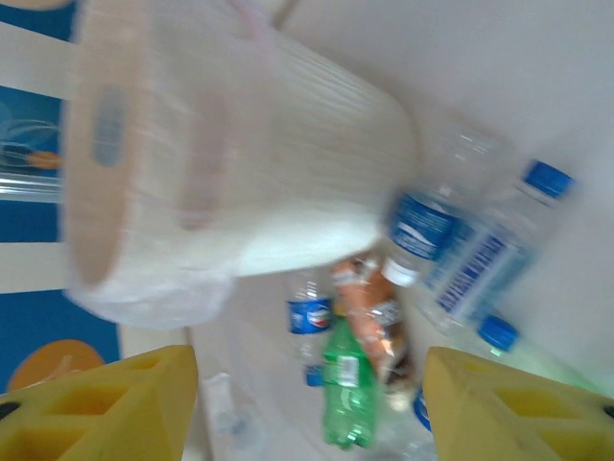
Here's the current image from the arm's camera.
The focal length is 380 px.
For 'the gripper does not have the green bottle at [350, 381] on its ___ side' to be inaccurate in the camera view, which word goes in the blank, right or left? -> right
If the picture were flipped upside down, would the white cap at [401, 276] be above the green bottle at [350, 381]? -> no
